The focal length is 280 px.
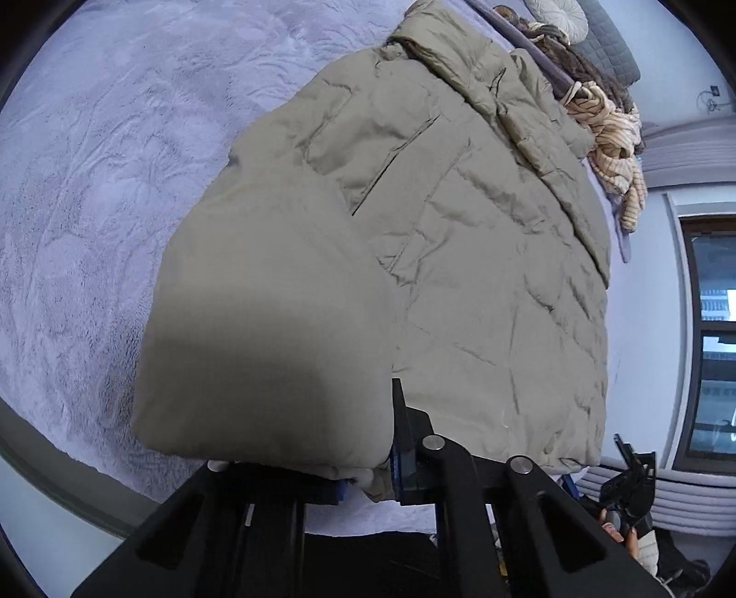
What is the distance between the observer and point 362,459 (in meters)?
0.072

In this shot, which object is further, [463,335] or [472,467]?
[463,335]

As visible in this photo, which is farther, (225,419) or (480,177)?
(480,177)

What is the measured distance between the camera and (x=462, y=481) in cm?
5.9

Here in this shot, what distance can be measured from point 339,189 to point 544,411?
0.230 meters

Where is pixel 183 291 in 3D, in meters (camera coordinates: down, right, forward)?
(-0.005, -0.042, 0.053)

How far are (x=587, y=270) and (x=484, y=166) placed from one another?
26.3 centimetres

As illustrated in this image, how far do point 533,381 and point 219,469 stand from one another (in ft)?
0.741

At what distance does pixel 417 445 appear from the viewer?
0.250 feet

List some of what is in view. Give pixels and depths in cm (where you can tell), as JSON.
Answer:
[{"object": "dark window", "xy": [708, 345]}, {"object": "large khaki quilted puffer jacket", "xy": [460, 230], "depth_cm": 18.7}, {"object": "lilac plush bedspread", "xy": [92, 184]}]

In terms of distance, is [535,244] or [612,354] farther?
[612,354]

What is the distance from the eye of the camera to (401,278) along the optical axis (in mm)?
152

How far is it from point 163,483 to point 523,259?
11.69 inches

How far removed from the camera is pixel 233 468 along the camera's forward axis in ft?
0.209

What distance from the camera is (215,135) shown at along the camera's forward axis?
118 mm

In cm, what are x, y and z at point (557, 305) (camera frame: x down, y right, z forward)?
(-0.9, 20.2, 25.8)

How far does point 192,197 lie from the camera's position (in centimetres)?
11.2

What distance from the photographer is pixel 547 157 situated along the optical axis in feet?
0.864
